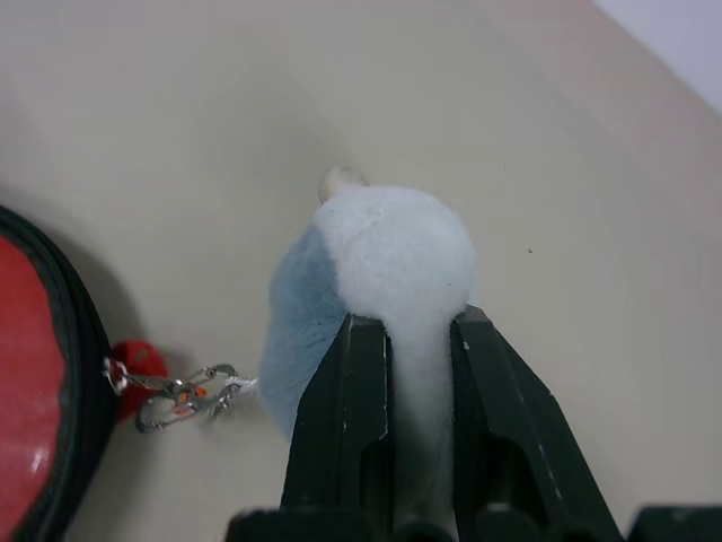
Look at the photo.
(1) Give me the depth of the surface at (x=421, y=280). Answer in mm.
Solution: Estimated at 80 mm.
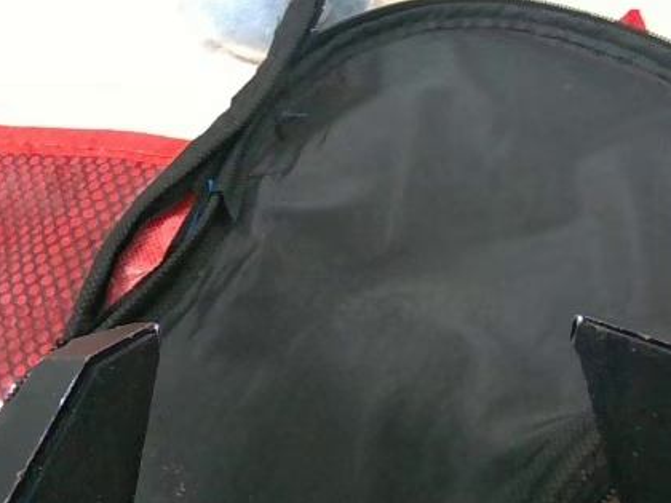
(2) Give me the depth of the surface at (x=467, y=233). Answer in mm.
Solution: Estimated at 178 mm.
